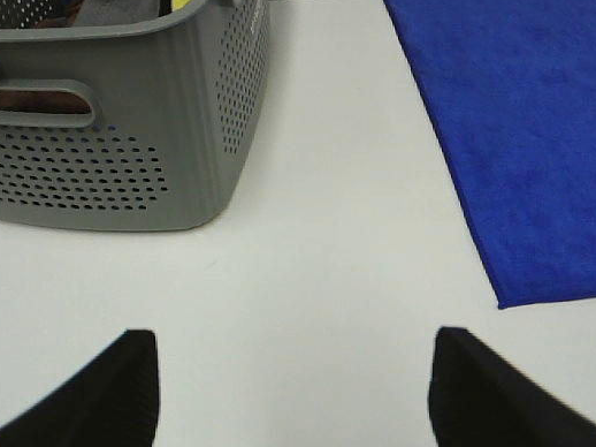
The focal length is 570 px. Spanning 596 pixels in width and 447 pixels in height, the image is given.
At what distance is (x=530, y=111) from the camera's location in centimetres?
54.5

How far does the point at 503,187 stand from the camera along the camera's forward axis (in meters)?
0.48

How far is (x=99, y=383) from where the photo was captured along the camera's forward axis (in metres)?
0.09

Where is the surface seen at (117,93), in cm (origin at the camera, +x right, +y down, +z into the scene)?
(-11.1, -8.0, 35.0)

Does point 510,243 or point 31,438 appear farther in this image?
point 510,243

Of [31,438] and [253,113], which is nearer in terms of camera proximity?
[31,438]

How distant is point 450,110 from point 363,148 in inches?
3.93

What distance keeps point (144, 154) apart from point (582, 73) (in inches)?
17.63

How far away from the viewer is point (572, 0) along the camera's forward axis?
0.67 metres

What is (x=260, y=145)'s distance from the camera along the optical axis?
1.740 ft

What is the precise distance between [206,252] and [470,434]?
1.205 feet

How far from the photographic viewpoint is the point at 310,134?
0.54 metres

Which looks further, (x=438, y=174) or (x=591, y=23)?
(x=591, y=23)

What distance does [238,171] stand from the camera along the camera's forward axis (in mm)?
495

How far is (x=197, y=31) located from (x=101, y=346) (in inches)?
8.85

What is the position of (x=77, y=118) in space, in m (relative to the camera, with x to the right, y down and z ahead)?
(-0.141, -0.067, 0.364)

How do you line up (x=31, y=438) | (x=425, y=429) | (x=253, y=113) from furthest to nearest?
(x=253, y=113) → (x=425, y=429) → (x=31, y=438)

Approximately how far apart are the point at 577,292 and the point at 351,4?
0.43 m

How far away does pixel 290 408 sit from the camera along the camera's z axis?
37.0 centimetres

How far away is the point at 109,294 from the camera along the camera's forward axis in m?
0.43

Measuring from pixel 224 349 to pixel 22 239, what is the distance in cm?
20.2

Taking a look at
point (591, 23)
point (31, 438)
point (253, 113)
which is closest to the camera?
point (31, 438)

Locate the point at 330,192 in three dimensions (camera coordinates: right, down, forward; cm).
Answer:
(2.8, -2.6, 48.9)
